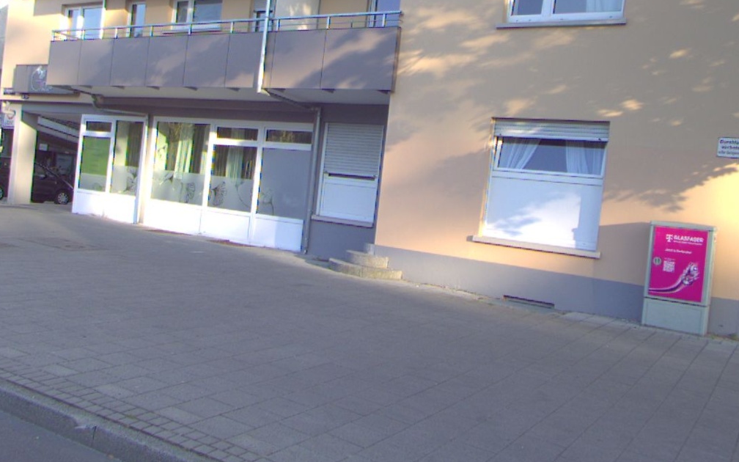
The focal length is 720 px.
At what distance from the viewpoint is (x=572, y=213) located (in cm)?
1070

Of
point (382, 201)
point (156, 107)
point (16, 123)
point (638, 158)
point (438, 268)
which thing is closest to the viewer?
point (638, 158)

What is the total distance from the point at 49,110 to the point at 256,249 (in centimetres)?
902

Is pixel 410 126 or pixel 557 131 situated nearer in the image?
pixel 557 131

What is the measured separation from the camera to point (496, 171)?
1129 cm

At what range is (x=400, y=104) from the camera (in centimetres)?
1202

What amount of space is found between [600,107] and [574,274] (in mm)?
2301

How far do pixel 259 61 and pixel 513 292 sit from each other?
20.6 feet

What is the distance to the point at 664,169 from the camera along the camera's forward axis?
990cm

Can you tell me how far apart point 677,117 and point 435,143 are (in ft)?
11.7

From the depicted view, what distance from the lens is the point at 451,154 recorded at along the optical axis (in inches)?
453

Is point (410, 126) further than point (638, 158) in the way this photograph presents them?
Yes

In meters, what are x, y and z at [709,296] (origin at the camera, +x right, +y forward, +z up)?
(4.24, 9.27, -0.78)

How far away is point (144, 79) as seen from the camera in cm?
1504

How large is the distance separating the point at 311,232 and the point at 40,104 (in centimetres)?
1023

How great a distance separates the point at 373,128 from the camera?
14.0 meters

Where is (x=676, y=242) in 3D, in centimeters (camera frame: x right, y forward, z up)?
(392, 946, -13)

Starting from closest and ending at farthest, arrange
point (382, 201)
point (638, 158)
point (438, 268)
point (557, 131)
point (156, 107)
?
point (638, 158)
point (557, 131)
point (438, 268)
point (382, 201)
point (156, 107)

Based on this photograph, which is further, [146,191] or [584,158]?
[146,191]

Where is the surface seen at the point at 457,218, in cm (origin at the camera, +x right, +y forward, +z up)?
(137, 1145, 20)

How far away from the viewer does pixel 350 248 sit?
46.4ft

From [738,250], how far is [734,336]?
105 cm

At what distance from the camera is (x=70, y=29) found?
762 inches
